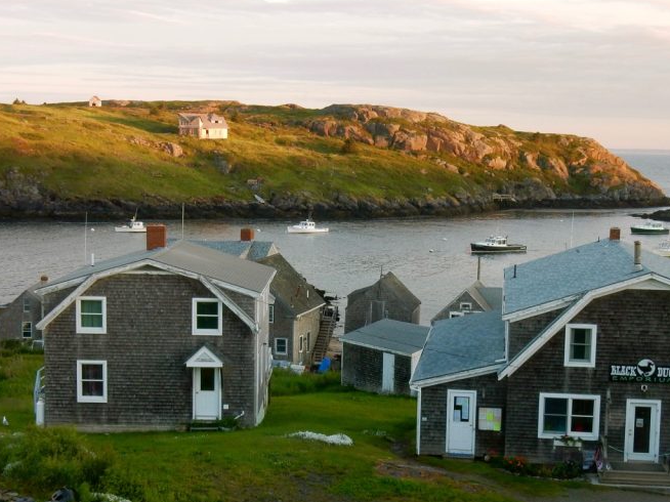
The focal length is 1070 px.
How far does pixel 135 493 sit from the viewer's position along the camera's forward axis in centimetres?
2270

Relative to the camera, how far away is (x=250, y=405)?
33232 millimetres

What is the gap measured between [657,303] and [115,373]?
16.2 m

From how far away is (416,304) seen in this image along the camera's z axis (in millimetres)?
58070

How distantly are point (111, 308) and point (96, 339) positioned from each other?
1040 millimetres

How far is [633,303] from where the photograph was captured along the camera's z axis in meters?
28.2

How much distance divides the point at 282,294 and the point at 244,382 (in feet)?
69.7

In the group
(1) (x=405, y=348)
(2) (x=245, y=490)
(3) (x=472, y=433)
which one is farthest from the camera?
(1) (x=405, y=348)

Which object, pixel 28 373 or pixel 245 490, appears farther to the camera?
pixel 28 373

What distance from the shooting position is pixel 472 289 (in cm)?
5425

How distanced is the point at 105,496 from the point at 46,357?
38.5ft

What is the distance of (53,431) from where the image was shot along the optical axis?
87.5 feet

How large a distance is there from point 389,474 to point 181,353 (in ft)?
30.7

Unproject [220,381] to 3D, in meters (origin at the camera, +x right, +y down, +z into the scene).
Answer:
(-3.55, 4.06, 33.10)

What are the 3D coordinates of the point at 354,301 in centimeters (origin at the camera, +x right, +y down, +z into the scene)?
(109, 278, 5824)

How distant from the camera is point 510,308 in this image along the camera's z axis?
29.3 meters

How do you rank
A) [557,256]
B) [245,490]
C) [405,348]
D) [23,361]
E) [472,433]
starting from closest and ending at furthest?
[245,490], [472,433], [557,256], [405,348], [23,361]

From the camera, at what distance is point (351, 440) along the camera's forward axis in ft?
101

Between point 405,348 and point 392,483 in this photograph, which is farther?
point 405,348

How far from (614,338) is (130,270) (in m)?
14.4

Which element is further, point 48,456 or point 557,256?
point 557,256

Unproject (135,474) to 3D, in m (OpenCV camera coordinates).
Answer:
(-4.43, 4.97, 23.59)

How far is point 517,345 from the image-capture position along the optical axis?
28739 mm
